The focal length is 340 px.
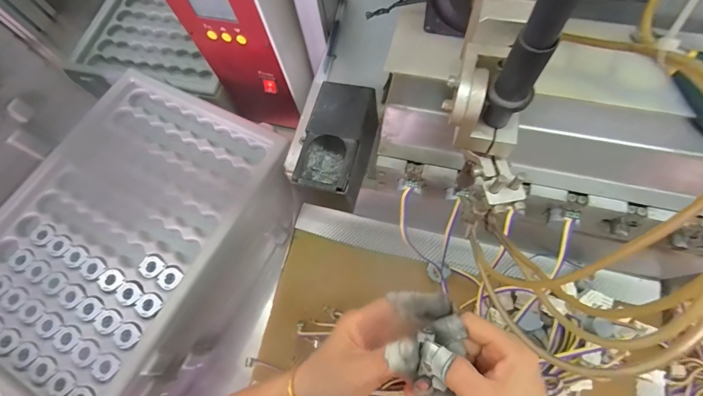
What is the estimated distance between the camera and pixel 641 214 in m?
0.27

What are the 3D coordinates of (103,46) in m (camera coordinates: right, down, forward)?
(-0.457, -0.278, 0.625)

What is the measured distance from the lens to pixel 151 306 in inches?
15.24

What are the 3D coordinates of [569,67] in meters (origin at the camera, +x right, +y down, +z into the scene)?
(0.193, -0.116, 0.302)

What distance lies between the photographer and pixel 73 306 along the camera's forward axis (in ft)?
1.28

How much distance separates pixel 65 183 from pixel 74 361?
0.23 m

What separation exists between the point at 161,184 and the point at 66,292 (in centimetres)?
15.9

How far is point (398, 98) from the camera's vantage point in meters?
0.30

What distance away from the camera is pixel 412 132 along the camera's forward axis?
30.9 cm

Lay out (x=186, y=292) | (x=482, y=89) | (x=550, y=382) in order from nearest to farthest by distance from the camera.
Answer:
(x=482, y=89) → (x=550, y=382) → (x=186, y=292)

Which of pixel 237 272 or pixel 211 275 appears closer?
pixel 211 275

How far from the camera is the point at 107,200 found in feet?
1.45

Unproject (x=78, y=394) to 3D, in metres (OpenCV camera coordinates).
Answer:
(-0.285, 0.206, 0.355)

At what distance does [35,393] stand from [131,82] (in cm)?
40.3

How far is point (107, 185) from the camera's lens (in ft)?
1.48

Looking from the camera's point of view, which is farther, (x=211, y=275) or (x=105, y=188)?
(x=105, y=188)

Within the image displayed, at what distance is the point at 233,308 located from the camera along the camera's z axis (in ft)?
1.60

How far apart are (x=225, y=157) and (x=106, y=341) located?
248 millimetres

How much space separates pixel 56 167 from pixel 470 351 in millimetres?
553

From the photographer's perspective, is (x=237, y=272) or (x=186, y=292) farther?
(x=237, y=272)

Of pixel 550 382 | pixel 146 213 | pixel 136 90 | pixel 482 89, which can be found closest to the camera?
pixel 482 89

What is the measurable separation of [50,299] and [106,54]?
0.46 m

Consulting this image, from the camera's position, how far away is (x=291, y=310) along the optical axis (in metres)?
0.43
